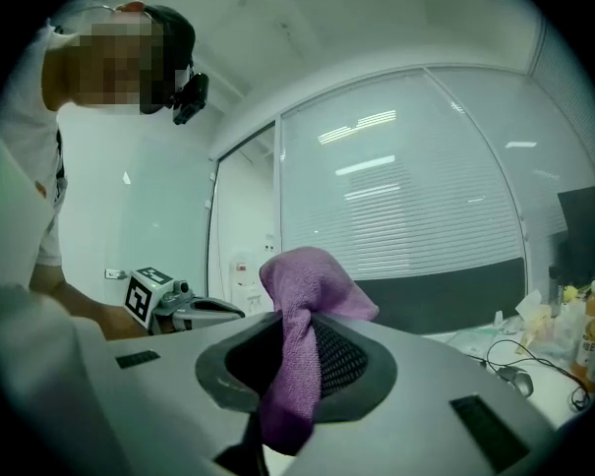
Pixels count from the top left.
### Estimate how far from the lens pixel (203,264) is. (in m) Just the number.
1.259

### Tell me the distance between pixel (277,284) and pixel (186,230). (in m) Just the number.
1.474

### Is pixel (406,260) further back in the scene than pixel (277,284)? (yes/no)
yes

